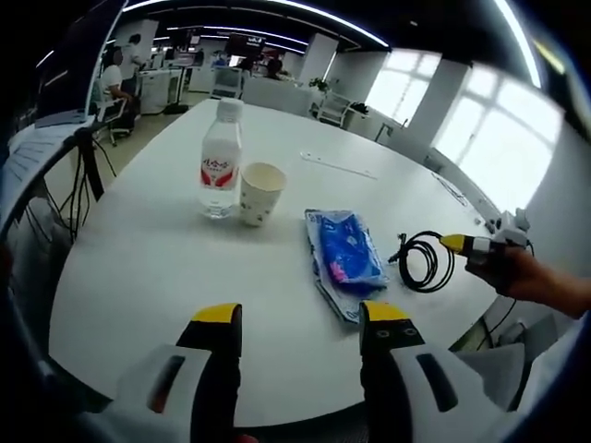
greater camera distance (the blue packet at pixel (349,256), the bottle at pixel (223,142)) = blue packet
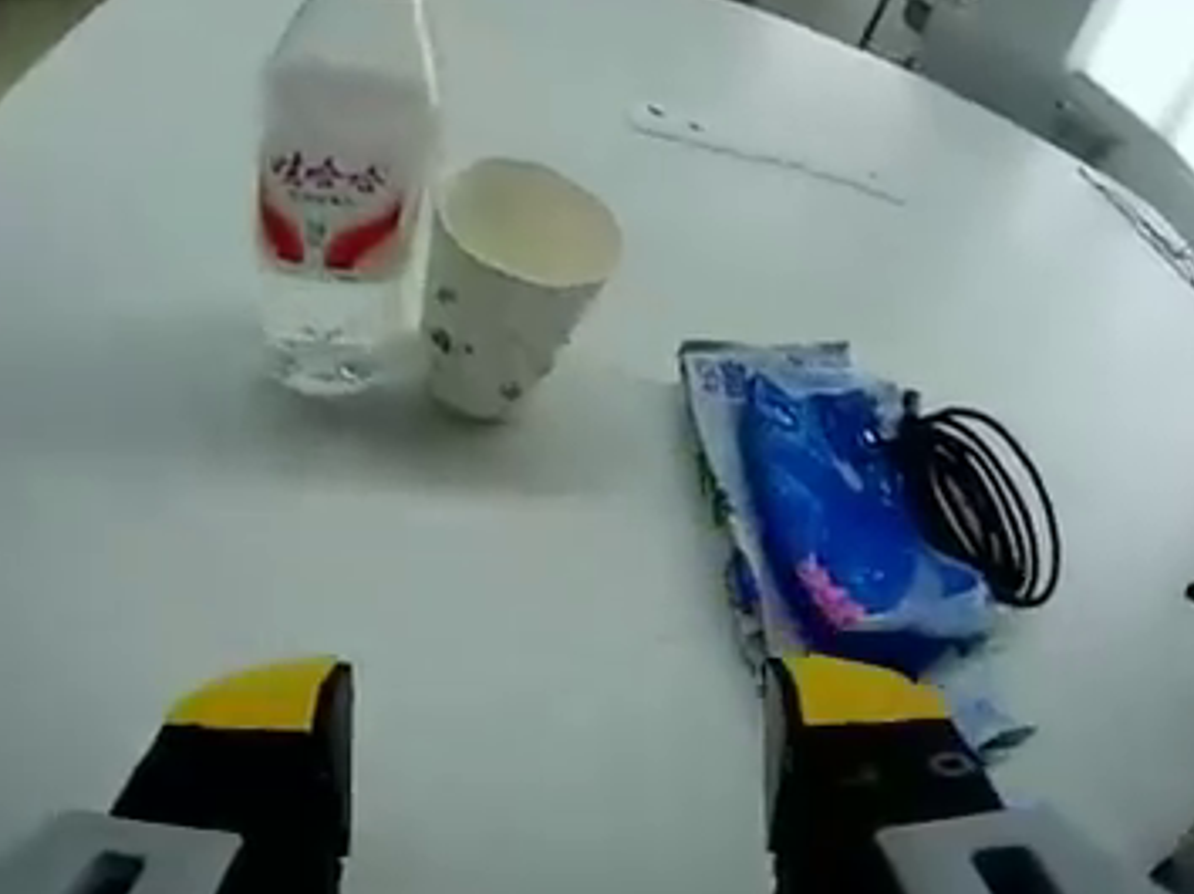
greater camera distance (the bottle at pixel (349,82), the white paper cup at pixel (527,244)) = white paper cup
